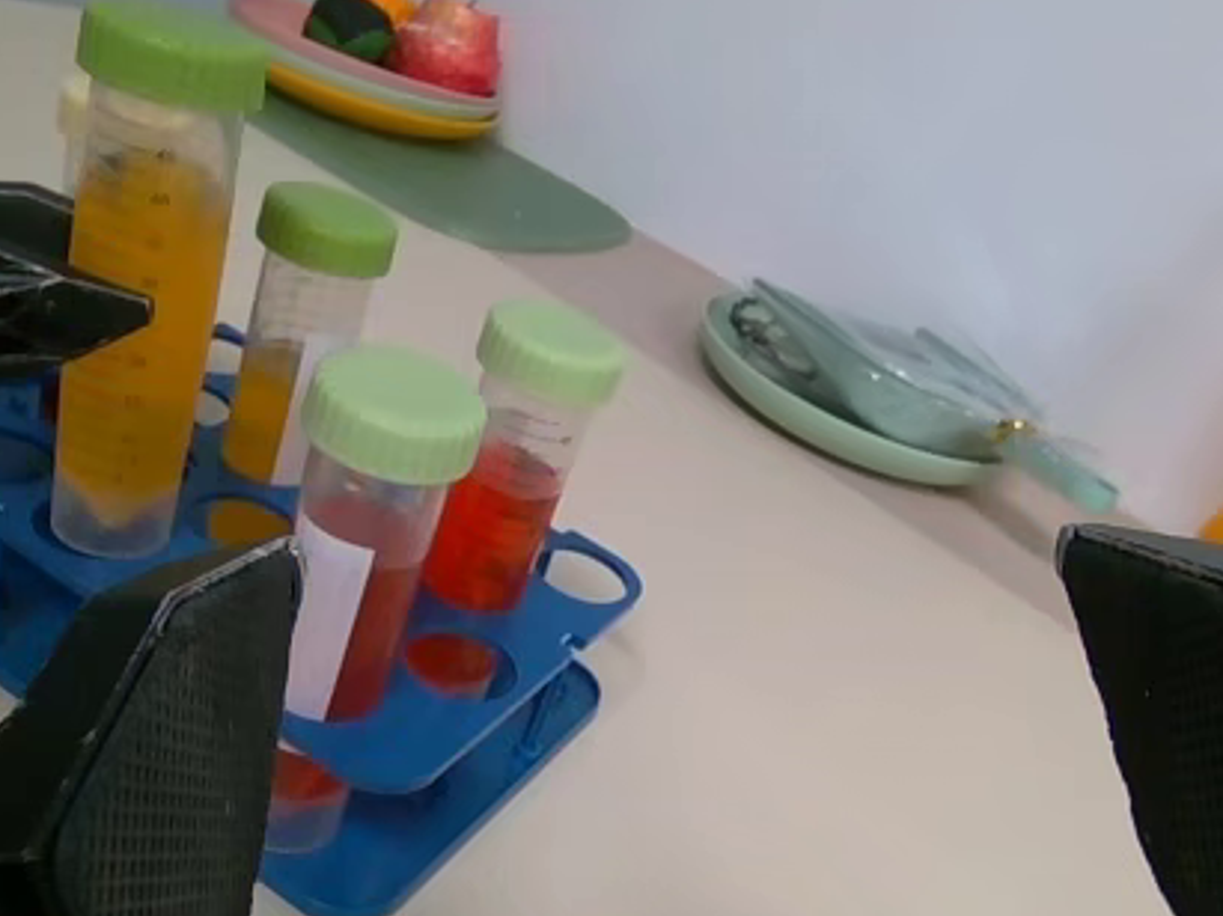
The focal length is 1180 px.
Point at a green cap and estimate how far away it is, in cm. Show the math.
Position in the image: (397, 414)
Edges: (309, 385), (476, 441)
Apparent size = sqrt((476 - 309)**2 + (441 - 385)**2) = 176 px
True size ~ 3.2 cm
Distance from the camera = focal length * true size / apparent size = 1180 * 3.2 / 176 = 21.5 cm
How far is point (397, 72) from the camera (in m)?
0.82
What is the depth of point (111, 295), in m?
0.23
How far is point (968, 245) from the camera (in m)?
0.70
